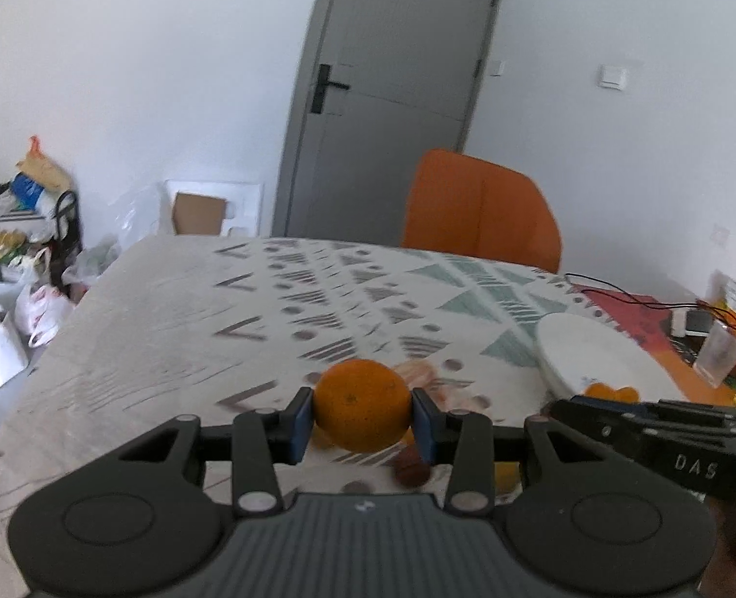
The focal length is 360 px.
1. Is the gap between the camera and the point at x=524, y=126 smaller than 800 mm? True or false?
false
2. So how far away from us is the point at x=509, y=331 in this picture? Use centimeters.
about 38.6 cm
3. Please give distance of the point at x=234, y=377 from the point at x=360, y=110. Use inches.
about 60.9 in
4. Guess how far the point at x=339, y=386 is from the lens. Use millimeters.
about 136 mm
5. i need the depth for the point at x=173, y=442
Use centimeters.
about 8.0 cm
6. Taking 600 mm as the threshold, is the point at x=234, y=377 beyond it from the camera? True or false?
false
